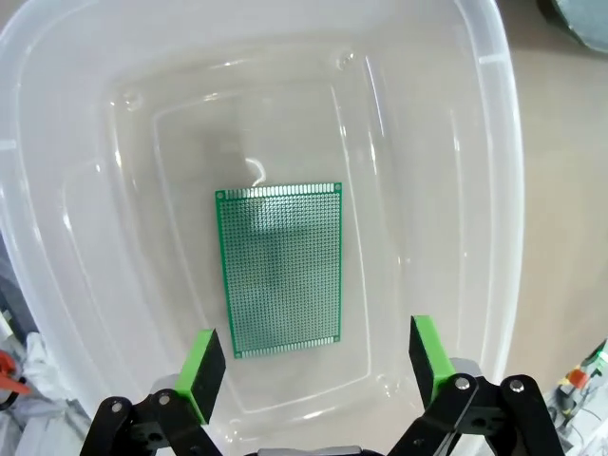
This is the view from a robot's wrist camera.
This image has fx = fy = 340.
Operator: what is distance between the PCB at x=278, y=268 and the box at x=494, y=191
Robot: The distance is about 143 mm.
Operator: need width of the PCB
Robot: Somewhere near 83 mm.
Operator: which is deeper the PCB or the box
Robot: It's the PCB.
